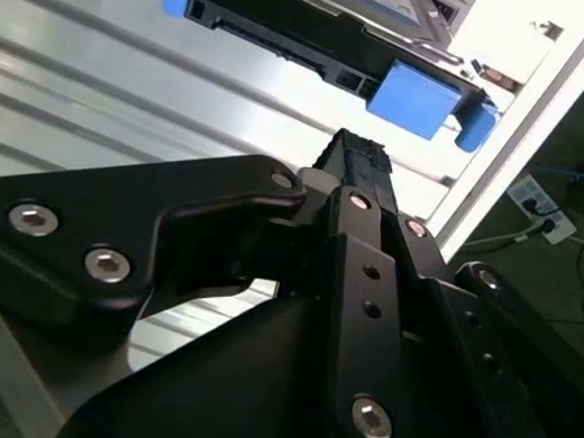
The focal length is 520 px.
<question>What's the camera's distance to point (x=367, y=335) in inches?</question>
<answer>3.2</answer>
<question>Tell me the distance from the camera to point (x=535, y=226). Report lengths in inches.</question>
<answer>52.3</answer>
<question>How far does the camera sit from point (x=55, y=11) in inches?</question>
<answer>12.6</answer>
<question>Is it point (x=64, y=94) or point (x=384, y=109) that's farther from the camera?</question>
<answer>point (x=64, y=94)</answer>
